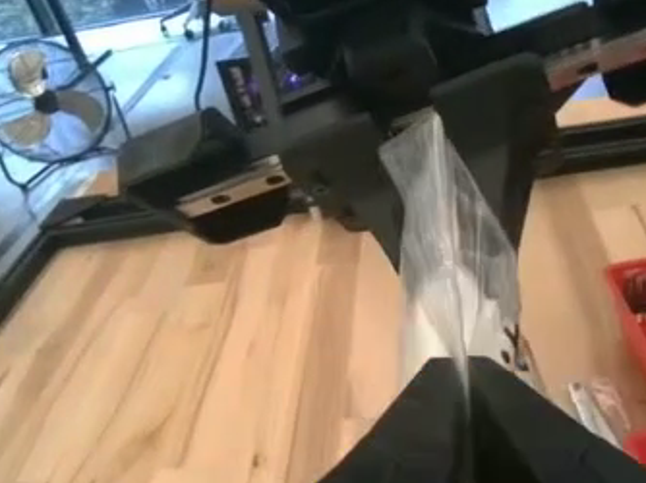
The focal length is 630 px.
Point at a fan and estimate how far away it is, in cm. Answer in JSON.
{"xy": [43, 95], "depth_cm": 303.0}
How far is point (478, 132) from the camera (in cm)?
16.6
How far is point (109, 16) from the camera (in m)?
4.142
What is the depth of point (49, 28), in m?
4.150
